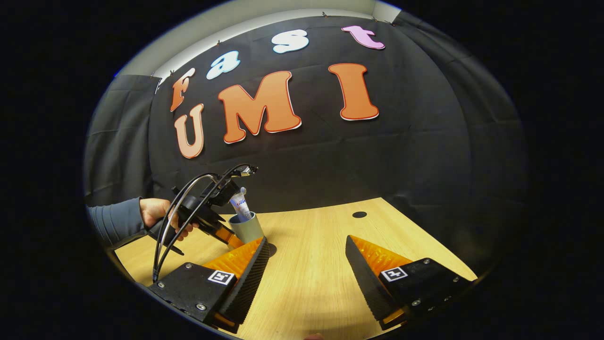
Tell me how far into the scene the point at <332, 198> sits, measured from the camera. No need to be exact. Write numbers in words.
sixty-two centimetres
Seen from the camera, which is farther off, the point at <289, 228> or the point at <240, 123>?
the point at <240, 123>
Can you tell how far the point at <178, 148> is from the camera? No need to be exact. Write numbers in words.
sixty-eight centimetres
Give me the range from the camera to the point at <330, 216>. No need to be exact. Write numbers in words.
fifty-three centimetres
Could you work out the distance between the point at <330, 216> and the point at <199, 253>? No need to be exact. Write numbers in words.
forty-eight centimetres
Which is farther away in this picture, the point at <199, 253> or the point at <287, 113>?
the point at <287, 113>
